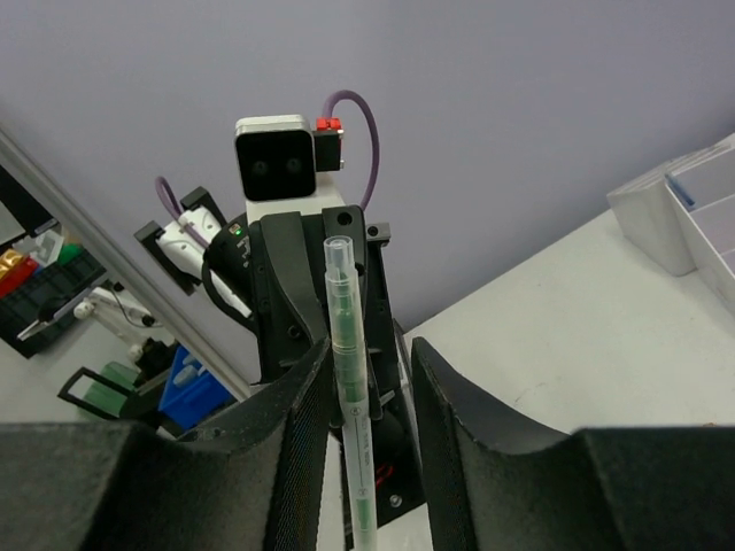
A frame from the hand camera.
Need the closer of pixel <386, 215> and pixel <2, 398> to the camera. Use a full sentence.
Of pixel <2, 398> and pixel <386, 215>, the one nearer the lens is pixel <386, 215>.

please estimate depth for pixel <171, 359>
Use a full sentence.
Pixel <171, 359> has a depth from the camera of 1451 mm.

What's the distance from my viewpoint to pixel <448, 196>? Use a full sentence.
Pixel <448, 196> lies at roughly 748 mm from the camera.

